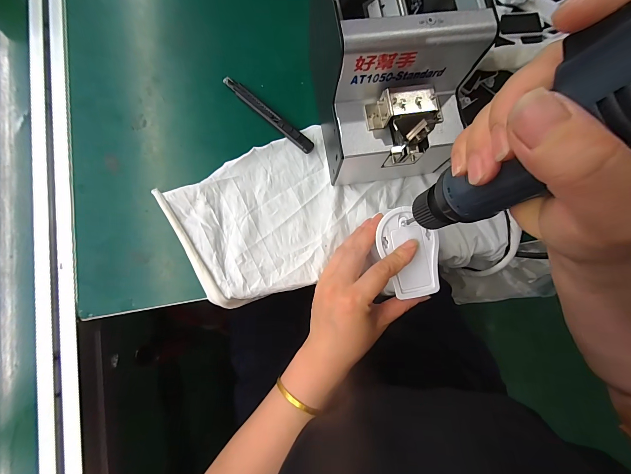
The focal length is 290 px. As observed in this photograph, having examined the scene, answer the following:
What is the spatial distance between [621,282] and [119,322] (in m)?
0.950

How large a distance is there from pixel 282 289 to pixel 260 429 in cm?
14.2

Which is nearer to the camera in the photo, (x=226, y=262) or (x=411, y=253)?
(x=411, y=253)

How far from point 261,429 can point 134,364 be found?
71.5 cm

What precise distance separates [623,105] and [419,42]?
172 mm

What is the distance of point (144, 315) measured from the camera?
0.875 meters

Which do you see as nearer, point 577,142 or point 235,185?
point 577,142

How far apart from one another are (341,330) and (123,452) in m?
0.868

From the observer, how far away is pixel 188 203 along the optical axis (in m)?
0.329

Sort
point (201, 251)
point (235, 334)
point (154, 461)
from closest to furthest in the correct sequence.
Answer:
point (201, 251) → point (235, 334) → point (154, 461)

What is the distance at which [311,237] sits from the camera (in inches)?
13.16

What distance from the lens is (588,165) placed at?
94 mm

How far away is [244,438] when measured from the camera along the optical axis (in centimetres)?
30.0

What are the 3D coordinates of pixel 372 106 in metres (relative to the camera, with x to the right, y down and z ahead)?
(0.054, -0.124, 0.275)

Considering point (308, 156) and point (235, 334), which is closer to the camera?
point (308, 156)

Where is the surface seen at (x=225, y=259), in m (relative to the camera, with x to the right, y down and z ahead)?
(-0.100, 0.025, 0.323)

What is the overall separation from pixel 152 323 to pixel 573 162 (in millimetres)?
1040

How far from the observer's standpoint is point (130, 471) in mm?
771

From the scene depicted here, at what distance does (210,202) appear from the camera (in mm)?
330

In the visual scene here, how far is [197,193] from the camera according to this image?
328 millimetres

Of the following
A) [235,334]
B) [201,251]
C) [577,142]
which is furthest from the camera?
[235,334]

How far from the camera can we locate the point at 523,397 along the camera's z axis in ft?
2.975

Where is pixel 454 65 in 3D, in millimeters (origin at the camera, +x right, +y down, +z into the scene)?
(120, -148, 250)
